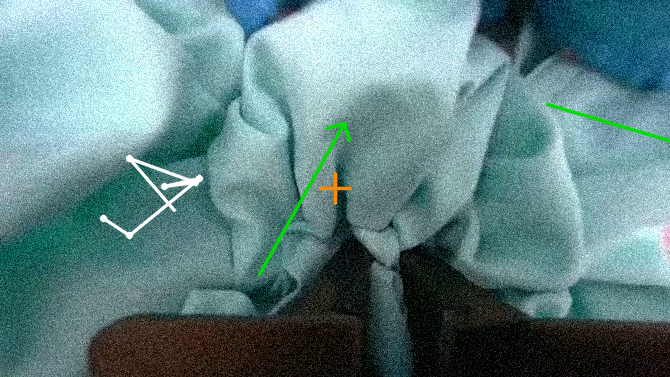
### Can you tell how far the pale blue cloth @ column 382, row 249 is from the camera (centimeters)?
around 9.0 cm

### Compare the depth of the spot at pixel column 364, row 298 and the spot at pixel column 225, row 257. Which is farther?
the spot at pixel column 225, row 257

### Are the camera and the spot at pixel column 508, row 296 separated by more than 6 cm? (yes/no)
yes

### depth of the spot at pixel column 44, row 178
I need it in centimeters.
around 8.6 cm

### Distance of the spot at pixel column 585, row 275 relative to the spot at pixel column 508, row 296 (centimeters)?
around 2.6 cm

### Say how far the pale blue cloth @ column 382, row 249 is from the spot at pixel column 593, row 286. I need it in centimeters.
around 6.7 cm

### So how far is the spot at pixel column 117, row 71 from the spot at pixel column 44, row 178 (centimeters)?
around 3.4 cm

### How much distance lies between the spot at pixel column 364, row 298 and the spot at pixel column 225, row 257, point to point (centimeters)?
around 5.5 cm

